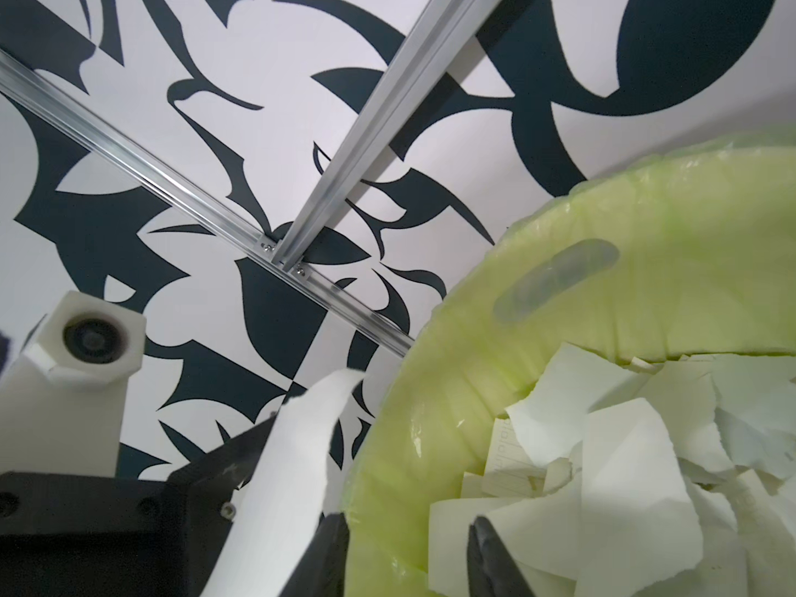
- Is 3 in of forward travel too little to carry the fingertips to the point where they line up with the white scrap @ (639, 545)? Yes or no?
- no
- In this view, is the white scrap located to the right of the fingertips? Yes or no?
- yes
